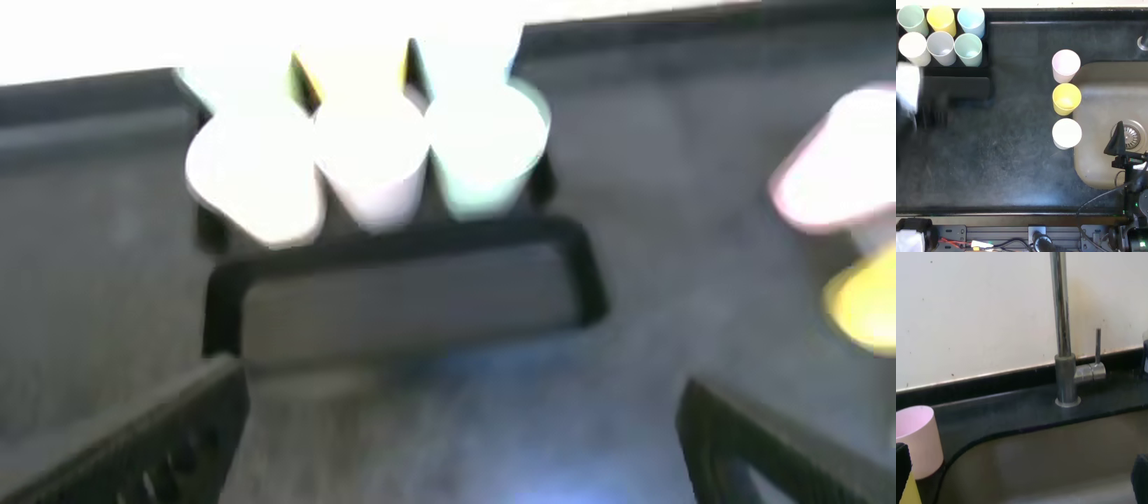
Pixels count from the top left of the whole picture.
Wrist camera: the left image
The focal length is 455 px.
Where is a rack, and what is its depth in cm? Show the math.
Location: (406, 286)
Edges: (204, 314), (596, 263)
Apparent size = √((596 − 204)² + (314 − 263)²) = 395 px
Physical size ≈ 28.7 cm
Distance = focal length × physical size ÷ apparent size = 455 × 28.7 ÷ 395 = 33.1 cm
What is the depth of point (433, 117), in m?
0.314
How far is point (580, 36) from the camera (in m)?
0.427
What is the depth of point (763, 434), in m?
0.074
